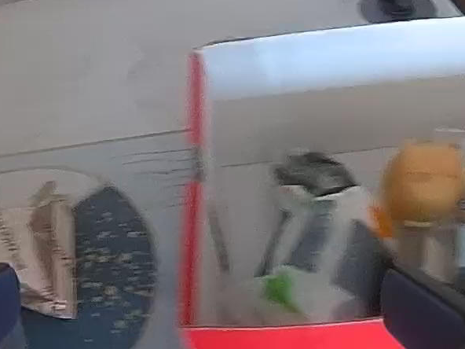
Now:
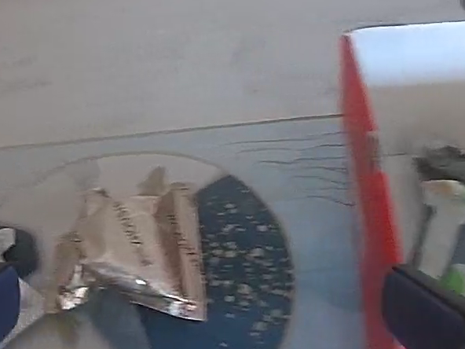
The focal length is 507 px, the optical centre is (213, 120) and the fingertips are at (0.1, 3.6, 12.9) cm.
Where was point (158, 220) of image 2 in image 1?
[34, 228]
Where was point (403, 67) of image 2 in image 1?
[257, 78]
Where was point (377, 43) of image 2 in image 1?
[227, 57]
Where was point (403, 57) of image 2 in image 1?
[258, 68]
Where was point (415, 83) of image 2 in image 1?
[270, 93]
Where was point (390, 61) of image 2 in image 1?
[241, 73]
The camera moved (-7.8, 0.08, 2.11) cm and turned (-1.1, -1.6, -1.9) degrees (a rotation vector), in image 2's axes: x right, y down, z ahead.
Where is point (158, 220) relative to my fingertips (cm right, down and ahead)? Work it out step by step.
Match in image 1: (34, 228)
Lens distortion: too large to triangulate
Depth by eye ≈ 31.9 cm
Right of the camera = (x - centre x) × depth / focal length = (158 - 213) × 31.9 / 507 = -3.5 cm
Down from the camera = (y - centre y) × depth / focal length = (220 - 120) × 31.9 / 507 = 6.3 cm
Offset = (right, down, depth) - fingertips = (-3.5, 6.3, 31.9) - (0.1, 3.6, 12.9) = (-3.6, 2.7, 19.0) cm
If I closed now, would that point be between the fingertips? no
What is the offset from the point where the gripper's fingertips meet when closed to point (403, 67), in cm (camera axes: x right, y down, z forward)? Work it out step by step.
Match in image 1: (257, 78)
Lens distortion: too large to triangulate
Depth by eye ≈ 28.3 cm
Right of the camera ≈ 11.2 cm
Down from the camera ≈ -3.1 cm
Offset = (right, down, depth) - fingertips = (11.2, -3.1, 28.3) - (0.1, 3.6, 12.9) = (11.1, -6.7, 15.4) cm
If I closed now, would that point be between the fingertips? no
